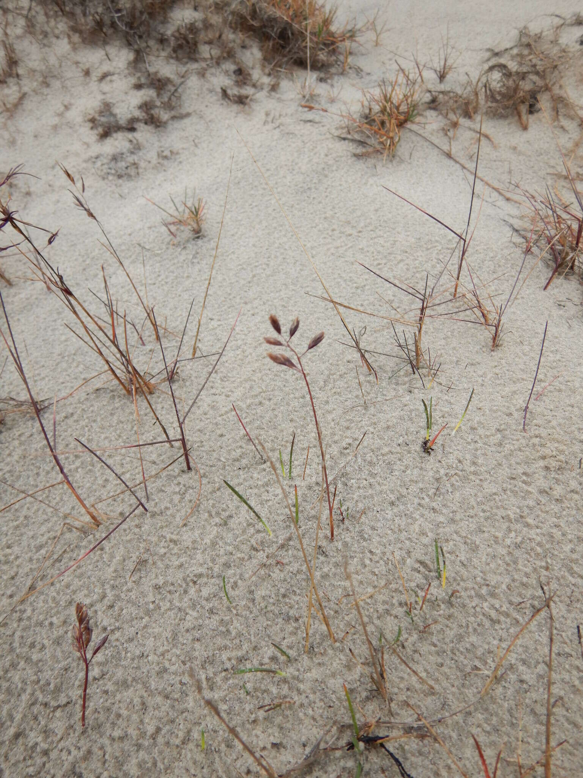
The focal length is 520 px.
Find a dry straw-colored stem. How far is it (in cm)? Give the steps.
Position in the image: (301, 544)
Endpoints: (260, 443), (335, 642)
Span in pixels = √((335 - 260)² + (642 - 443)²) = 213 px
True span ≈ 10.4 cm
Depth = focal length · true span / span in pixels = 520 · 10.4 / 213 = 25.4 cm
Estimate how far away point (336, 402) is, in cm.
37.1
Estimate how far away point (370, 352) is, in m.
0.395
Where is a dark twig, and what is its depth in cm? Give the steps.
Position in the image: (535, 380)
Endpoints: (523, 431), (547, 320)
Span in pixels = √((547 - 523)² + (431 - 320)²) = 114 px
True span ≈ 7.5 cm
Depth = focal length · true span / span in pixels = 520 · 7.5 / 114 = 34.2 cm
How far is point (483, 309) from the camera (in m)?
0.407
